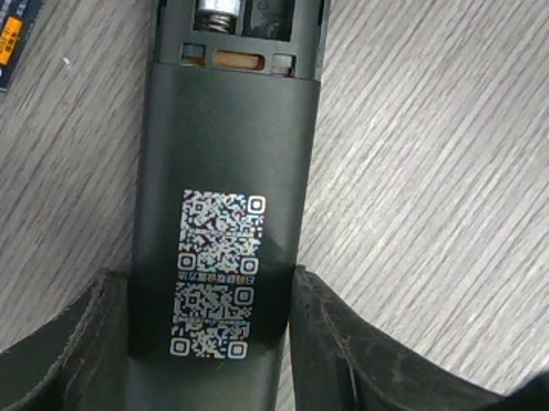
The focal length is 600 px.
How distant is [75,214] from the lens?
0.475ft

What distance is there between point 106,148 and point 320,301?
0.064m

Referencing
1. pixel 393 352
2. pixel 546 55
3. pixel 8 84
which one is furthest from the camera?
pixel 546 55

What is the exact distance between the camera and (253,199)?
13.6 cm

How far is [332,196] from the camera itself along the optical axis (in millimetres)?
155

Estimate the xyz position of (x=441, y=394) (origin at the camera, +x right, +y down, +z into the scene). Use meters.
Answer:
(0.020, 0.023, 0.075)

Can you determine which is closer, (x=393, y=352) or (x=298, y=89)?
(x=393, y=352)

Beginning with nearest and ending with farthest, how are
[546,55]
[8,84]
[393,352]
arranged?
[393,352], [8,84], [546,55]

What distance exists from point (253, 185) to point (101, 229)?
41 millimetres

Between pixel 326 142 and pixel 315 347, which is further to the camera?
pixel 326 142

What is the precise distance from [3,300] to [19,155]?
0.037m

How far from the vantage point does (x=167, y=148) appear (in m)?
0.131

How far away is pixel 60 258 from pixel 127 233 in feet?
0.060

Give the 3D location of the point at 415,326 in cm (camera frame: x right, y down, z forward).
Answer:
(3.8, 3.3, 16.6)

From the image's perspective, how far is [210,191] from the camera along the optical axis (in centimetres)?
13.4

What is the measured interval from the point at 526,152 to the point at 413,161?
30 millimetres

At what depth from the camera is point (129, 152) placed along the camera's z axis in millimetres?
144

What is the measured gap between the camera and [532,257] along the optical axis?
0.549 feet

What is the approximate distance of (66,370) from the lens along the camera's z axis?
0.084 meters

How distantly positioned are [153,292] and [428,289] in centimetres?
7.4

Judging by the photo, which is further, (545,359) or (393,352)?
(545,359)

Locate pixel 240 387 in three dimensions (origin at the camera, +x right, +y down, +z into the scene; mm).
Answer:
(-8, 44, 144)

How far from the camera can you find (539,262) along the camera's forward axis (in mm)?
168
